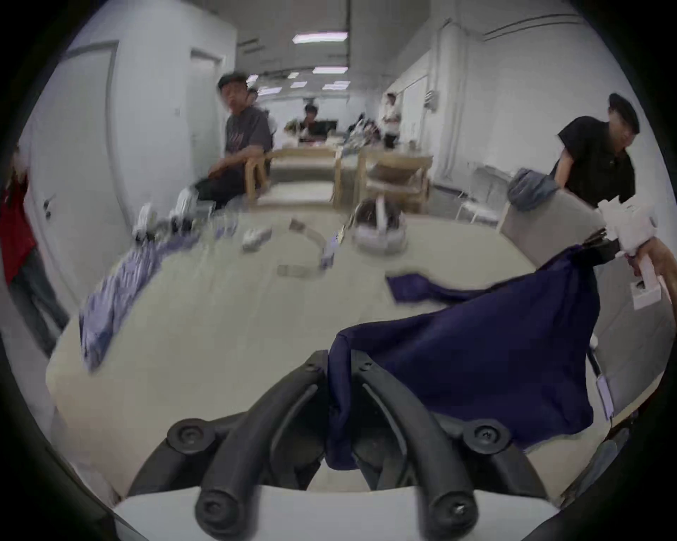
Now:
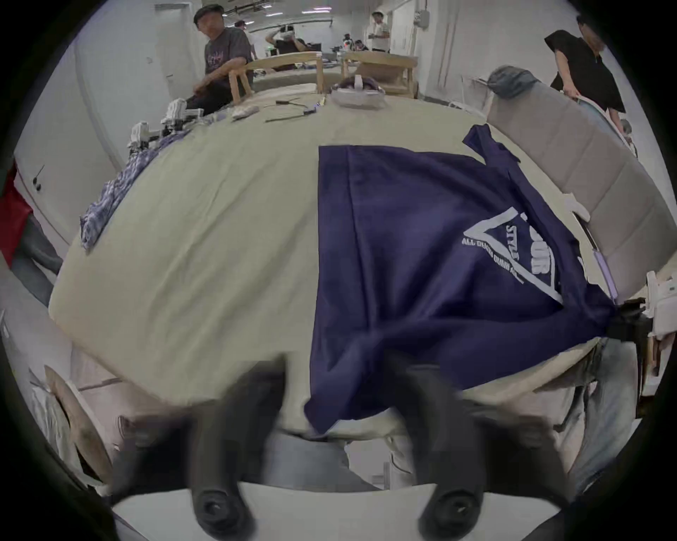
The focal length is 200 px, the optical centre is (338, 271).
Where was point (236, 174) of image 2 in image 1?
[249, 379]
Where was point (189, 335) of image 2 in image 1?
out of view
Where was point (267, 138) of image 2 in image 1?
[280, 312]
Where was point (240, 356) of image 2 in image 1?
out of view
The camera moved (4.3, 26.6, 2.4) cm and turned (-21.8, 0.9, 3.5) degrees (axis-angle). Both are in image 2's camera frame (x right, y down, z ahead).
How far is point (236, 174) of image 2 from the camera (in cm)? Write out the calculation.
Match in image 1: (249, 379)
Lens distortion: too large to triangulate
Depth by eye ≈ 32.9 cm
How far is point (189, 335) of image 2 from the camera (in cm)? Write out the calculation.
Match in image 1: out of view, so can't triangulate
Depth by eye ≈ 18.2 cm
